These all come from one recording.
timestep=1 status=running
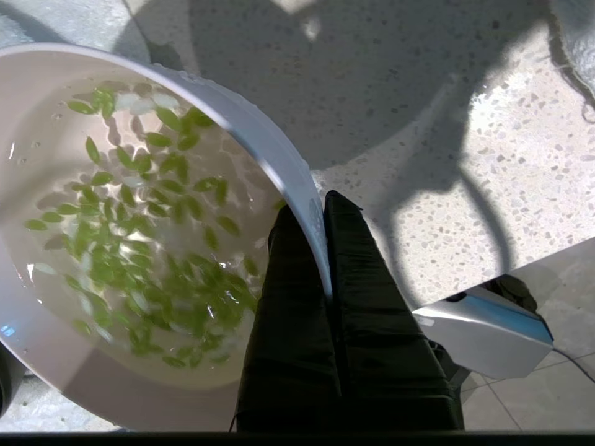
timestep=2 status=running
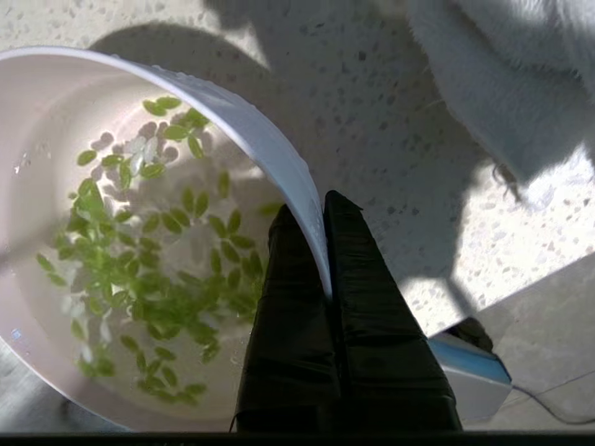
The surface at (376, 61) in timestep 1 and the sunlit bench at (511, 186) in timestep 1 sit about 4in from each other.
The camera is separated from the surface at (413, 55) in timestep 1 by 8in.
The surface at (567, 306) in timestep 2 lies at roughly 47in from the camera.
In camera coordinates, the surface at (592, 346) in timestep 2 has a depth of 49in.
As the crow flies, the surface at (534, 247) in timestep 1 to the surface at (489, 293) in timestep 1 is 36in.
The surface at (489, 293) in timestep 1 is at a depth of 41in.
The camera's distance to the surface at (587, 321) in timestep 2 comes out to 48in.
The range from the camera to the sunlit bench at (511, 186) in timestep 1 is 9in.
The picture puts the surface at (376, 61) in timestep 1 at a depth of 8in.
